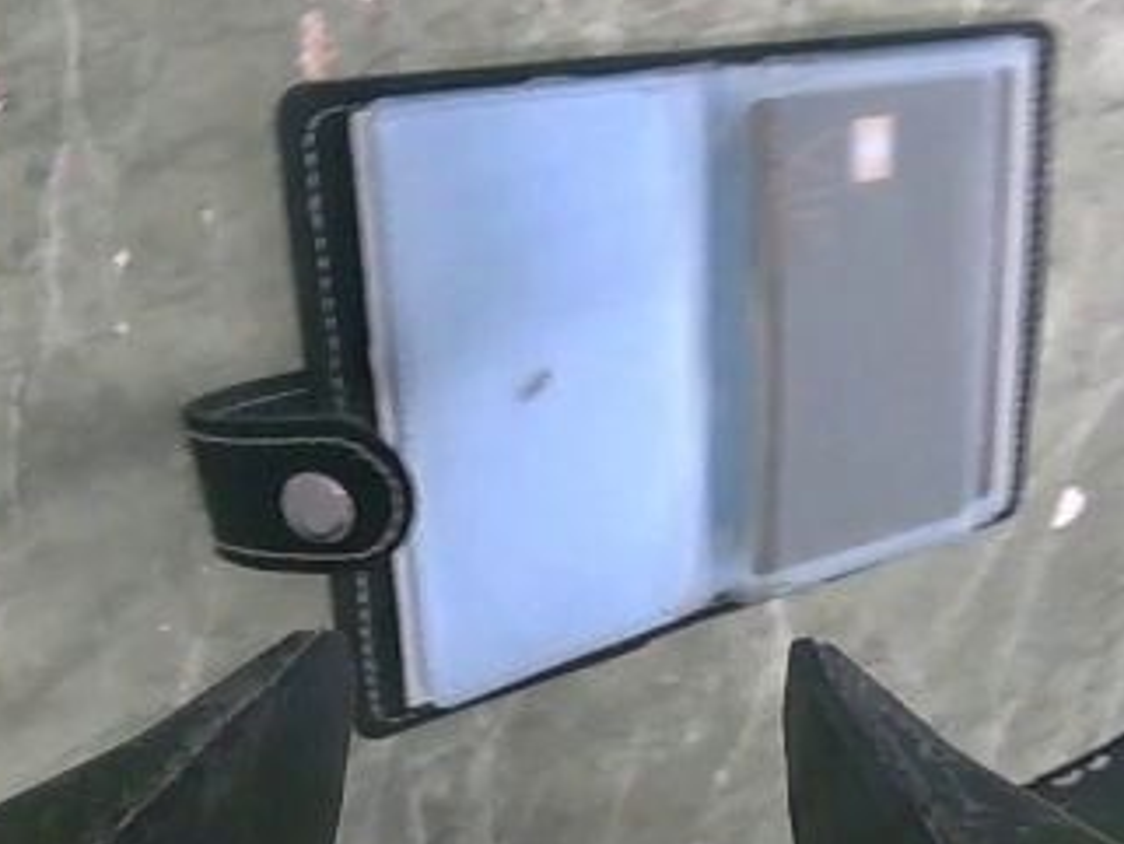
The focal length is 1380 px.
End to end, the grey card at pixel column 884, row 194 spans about 8.6 cm.
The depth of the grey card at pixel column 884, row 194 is 24.1 cm.
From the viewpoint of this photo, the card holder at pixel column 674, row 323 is 23.1 cm away.
